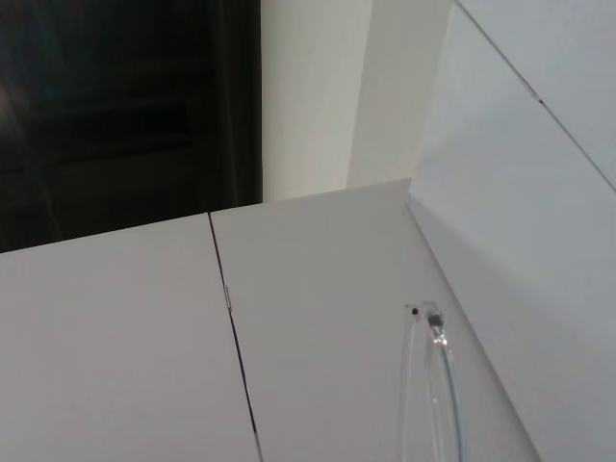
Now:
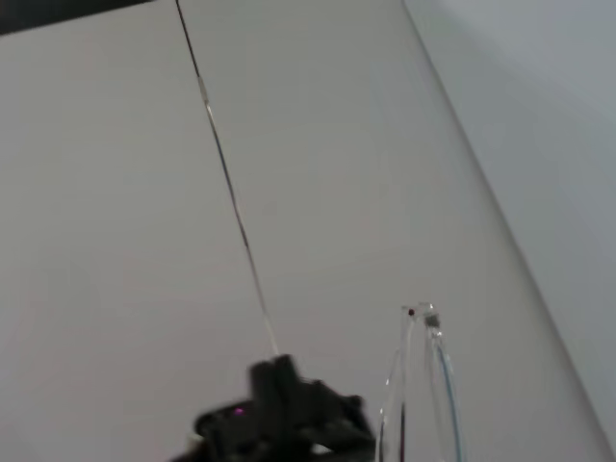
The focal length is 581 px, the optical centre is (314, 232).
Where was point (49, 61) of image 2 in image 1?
[90, 271]
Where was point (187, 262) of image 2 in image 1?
out of view
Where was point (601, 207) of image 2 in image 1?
out of view
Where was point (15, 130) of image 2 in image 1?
[49, 338]
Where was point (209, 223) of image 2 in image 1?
[227, 439]
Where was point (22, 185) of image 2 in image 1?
[47, 394]
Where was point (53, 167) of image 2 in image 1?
[79, 377]
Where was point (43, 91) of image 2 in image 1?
[81, 300]
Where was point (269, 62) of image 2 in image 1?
[294, 273]
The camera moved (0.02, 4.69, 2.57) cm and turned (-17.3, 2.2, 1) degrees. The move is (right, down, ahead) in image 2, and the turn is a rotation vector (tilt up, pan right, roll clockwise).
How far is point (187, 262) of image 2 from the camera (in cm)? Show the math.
In image 1: out of view, so can't triangulate
Estimated depth ≈ 80.5 cm
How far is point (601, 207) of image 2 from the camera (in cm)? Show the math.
In image 1: out of view, so can't triangulate
Estimated depth ≈ 65.0 cm
